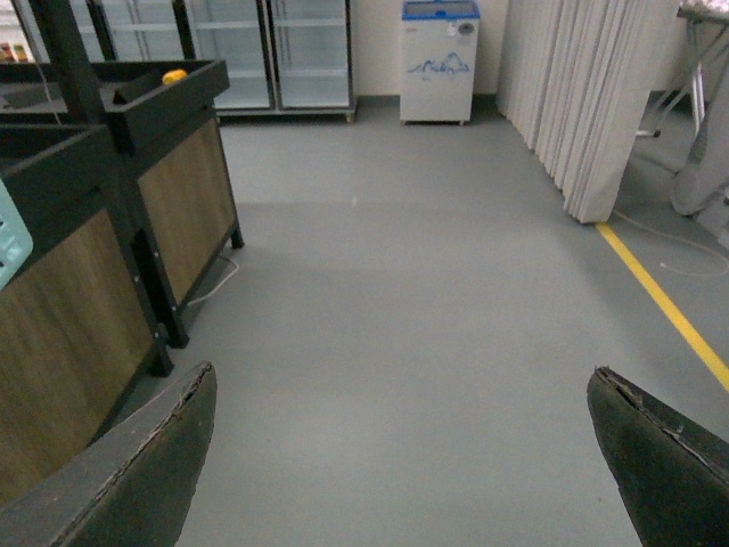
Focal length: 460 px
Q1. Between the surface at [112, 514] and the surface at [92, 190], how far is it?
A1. 1.094 metres.

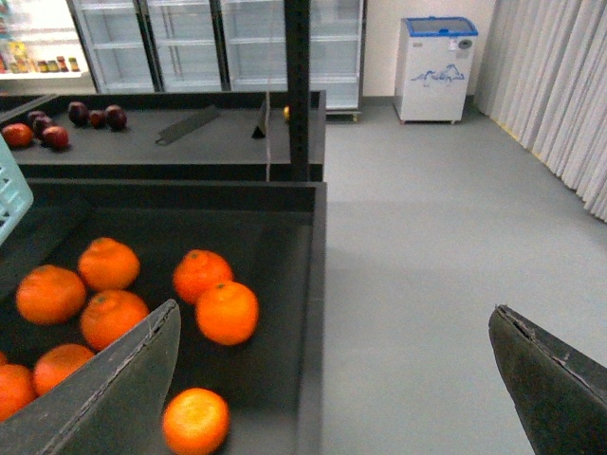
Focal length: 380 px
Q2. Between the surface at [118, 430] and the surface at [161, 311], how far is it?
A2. 0.027 metres.

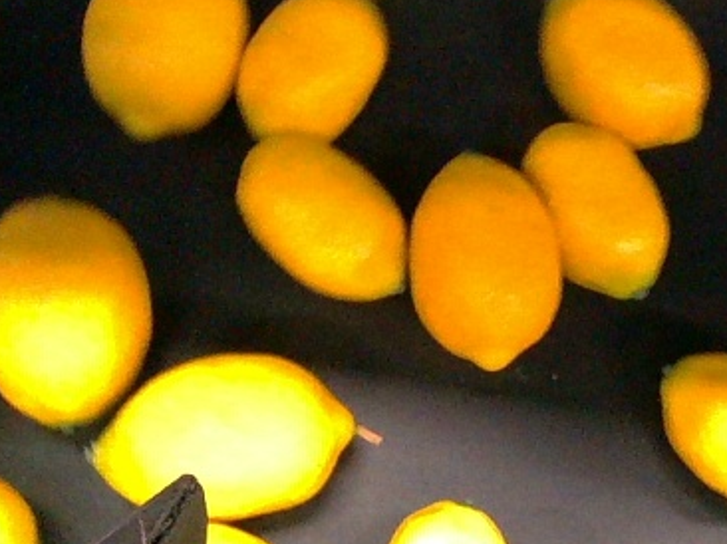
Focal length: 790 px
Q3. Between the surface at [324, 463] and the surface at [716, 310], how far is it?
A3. 0.195 metres.

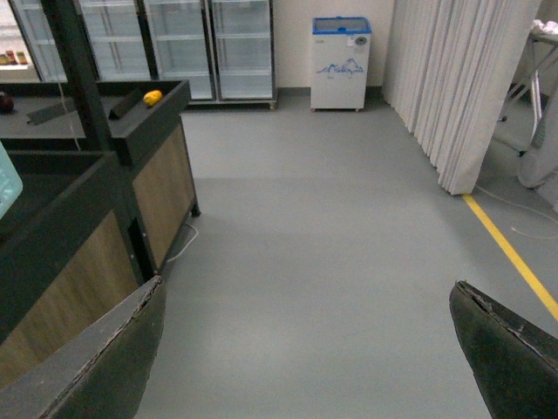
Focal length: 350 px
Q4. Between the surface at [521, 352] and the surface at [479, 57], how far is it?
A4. 2.028 metres.

